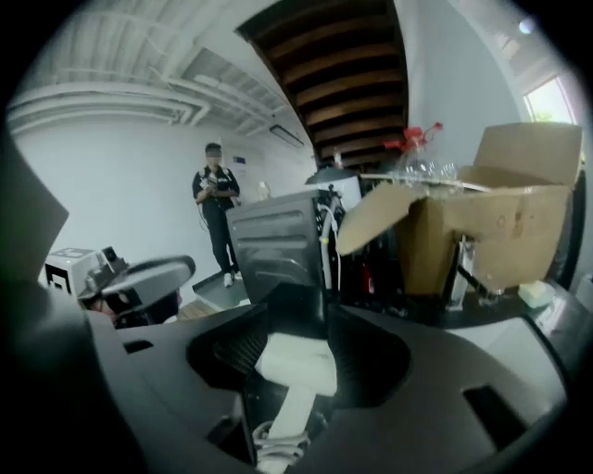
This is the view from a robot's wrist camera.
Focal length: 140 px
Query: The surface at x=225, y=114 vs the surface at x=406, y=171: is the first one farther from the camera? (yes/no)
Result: Yes
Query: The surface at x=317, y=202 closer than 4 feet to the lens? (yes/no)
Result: Yes
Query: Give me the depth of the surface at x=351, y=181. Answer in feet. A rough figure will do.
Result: 3 feet.
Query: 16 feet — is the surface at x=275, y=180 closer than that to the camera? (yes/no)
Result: Yes
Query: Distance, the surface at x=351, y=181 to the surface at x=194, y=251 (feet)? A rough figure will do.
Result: Around 6 feet.
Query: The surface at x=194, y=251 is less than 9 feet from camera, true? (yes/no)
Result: Yes
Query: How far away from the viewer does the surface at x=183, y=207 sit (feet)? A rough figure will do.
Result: About 5 feet from the camera.
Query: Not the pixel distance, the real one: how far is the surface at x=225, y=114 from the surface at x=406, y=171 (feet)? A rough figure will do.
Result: My estimate is 8 feet.
